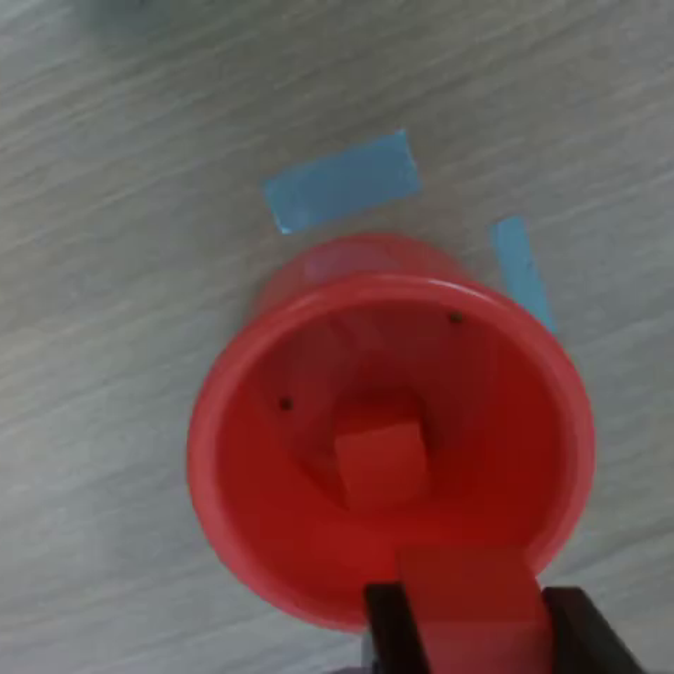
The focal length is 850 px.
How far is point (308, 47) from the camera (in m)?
0.237
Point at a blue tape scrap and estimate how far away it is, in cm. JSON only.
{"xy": [327, 188], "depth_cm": 25.1}
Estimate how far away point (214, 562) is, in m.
0.297
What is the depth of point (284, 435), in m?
0.268
